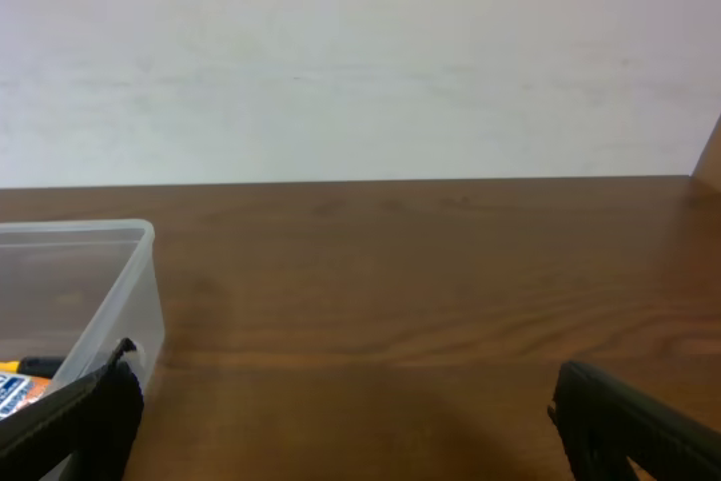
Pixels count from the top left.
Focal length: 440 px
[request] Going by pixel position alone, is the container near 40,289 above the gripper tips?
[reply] Yes.
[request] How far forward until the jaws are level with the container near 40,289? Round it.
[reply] Approximately 0.21 m.
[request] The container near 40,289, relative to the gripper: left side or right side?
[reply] Left.
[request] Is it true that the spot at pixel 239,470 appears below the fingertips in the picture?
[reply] Yes.
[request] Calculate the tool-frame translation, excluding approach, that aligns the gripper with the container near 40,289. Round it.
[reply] Left: 0.23 m, down: 0.10 m.
